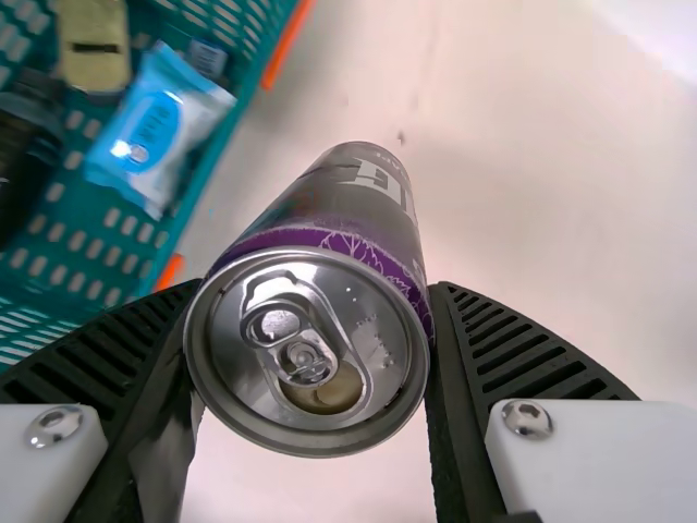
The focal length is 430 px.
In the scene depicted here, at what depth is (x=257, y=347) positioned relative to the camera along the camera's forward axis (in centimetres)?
9.3

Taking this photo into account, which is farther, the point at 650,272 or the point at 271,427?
the point at 650,272

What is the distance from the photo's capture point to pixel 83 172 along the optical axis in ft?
1.386

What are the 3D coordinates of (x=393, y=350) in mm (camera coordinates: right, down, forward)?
(10, 21, 95)

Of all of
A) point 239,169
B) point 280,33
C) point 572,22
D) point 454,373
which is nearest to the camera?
point 454,373

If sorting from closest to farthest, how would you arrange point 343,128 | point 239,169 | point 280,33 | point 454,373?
point 454,373, point 280,33, point 239,169, point 343,128

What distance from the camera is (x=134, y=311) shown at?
103 millimetres

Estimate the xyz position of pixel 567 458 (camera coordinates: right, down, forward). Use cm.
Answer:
(3.2, 3.0, 6.1)

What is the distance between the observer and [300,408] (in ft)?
0.329

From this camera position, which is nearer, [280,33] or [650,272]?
[280,33]

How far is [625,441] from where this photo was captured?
6.3 centimetres

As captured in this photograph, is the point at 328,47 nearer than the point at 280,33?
No

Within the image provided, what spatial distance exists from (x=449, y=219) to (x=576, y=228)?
0.139 meters

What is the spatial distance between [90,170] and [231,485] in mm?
315

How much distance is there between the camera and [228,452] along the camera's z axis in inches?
12.59

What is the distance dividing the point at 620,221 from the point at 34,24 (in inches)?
23.48

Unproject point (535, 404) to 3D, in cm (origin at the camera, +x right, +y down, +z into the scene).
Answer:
(3.1, 2.5, 7.0)

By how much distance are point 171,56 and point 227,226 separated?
0.190 meters

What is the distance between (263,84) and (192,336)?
22.4 cm

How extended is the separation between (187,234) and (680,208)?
19.41 inches

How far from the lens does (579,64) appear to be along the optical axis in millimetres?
420

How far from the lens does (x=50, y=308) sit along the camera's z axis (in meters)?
0.398

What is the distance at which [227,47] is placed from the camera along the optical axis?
446 mm
